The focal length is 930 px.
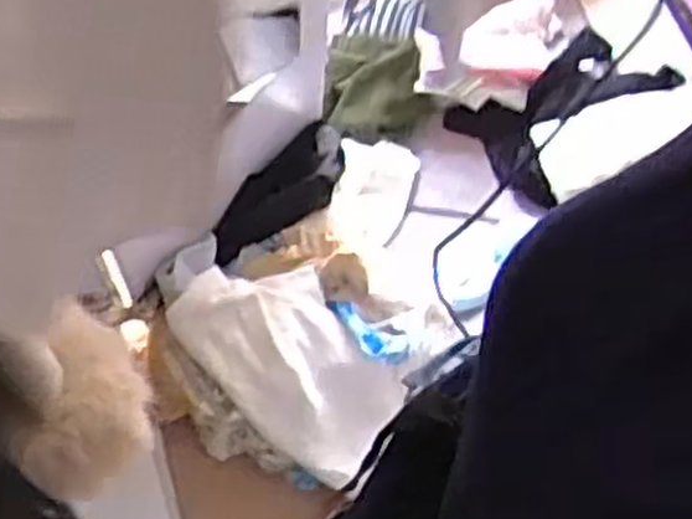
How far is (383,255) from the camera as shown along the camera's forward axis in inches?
63.25

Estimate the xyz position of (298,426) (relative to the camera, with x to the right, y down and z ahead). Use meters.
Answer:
(-0.072, 0.253, 1.404)

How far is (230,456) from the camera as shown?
4.828 ft

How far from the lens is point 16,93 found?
1.433 ft

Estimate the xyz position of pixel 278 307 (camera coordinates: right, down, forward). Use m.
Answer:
(-0.102, 0.072, 1.395)

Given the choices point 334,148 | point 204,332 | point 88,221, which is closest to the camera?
point 88,221

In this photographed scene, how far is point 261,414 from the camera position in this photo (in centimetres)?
138.5

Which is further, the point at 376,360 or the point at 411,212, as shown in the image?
the point at 411,212

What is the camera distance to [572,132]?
5.705 ft

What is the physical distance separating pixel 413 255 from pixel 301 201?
0.233m

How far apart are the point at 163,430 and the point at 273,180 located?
434 mm

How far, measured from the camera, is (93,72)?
0.460 metres

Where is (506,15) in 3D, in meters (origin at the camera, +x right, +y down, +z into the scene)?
(0.320, -0.485, 1.843)

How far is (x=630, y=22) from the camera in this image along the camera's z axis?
87.71 inches

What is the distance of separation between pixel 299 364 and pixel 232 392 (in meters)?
0.108

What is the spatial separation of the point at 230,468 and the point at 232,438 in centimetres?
5.9

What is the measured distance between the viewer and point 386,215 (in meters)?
1.646

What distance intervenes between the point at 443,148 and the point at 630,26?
80.7cm

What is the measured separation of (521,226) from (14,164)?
4.273 ft

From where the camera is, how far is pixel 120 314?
1382 millimetres

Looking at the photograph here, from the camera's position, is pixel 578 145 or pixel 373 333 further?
pixel 578 145

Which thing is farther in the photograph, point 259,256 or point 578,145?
point 578,145

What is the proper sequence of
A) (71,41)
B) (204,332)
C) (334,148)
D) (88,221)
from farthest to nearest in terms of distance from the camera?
(334,148) > (204,332) > (88,221) > (71,41)
